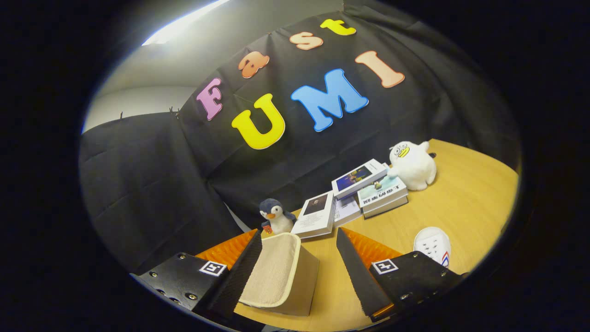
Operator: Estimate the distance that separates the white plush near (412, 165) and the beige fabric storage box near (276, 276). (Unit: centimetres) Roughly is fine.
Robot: 60 cm
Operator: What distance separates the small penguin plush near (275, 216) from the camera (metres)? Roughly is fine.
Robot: 0.62 m
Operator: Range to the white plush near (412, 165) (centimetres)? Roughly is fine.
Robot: 41 cm
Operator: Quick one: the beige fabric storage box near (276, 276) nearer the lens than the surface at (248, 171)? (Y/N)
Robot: Y
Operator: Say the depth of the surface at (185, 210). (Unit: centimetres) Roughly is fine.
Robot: 78 cm
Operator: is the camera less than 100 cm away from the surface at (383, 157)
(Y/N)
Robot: Y
